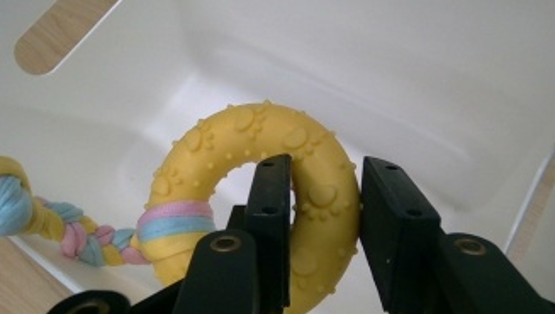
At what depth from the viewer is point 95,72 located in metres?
0.245

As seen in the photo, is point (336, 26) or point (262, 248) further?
point (336, 26)

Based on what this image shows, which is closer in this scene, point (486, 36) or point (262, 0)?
point (486, 36)

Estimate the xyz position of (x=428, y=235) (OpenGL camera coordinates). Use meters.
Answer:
(0.030, -0.016, -0.072)

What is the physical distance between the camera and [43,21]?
38.9cm

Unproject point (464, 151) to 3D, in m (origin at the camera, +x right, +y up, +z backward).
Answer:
(0.120, 0.003, -0.230)

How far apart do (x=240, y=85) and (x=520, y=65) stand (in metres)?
0.191

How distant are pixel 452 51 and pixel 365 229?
14.0 cm

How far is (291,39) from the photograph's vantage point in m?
0.267

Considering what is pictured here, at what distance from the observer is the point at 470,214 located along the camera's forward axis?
22.1 cm

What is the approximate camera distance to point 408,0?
0.608ft

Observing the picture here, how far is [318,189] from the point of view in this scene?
10.0 cm

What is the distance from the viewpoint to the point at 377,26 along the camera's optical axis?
0.210m

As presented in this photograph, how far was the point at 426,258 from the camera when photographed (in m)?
0.073

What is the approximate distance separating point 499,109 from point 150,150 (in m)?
0.236

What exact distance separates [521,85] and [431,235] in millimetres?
146

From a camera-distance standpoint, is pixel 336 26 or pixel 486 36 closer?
pixel 486 36
